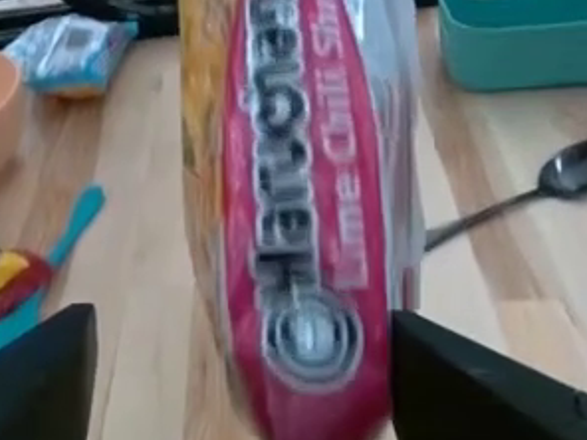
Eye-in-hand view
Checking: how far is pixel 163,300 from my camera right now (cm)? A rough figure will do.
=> 40 centimeters
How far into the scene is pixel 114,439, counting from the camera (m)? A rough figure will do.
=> 0.33 meters
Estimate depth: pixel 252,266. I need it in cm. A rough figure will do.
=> 9 centimeters
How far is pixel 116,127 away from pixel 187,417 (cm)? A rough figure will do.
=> 29 centimeters
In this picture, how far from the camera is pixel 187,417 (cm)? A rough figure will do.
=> 34 centimeters
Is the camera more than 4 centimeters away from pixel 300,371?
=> yes
